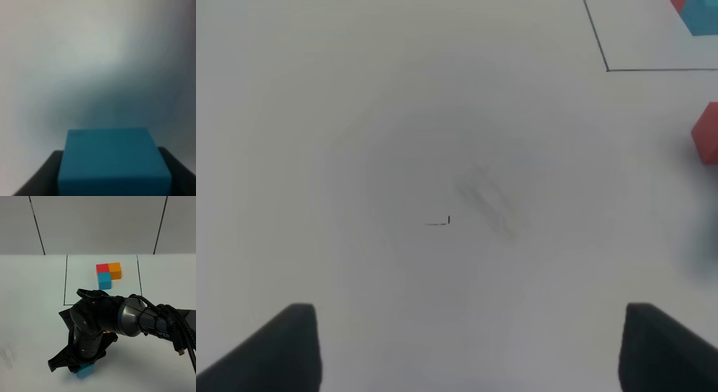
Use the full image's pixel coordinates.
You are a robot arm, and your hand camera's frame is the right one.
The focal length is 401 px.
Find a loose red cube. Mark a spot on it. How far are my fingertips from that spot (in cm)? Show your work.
Where the fingertips would meet: at (481, 323), depth ≈ 10.2 cm
Loose red cube: at (708, 132), depth ≈ 35.1 cm
Forward = object depth - fingertip depth = 35.1 - 10.2 = 24.9 cm
Right of the fingertips ≈ 21.2 cm
Down from the fingertips ≈ -7.6 cm
Total distance = √(forward² + right² + down²) = √(24.9² + 21.2² + (-7.6)²) = 33.6 cm
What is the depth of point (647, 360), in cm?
8.8
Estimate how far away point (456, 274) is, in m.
0.297
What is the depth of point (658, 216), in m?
0.325
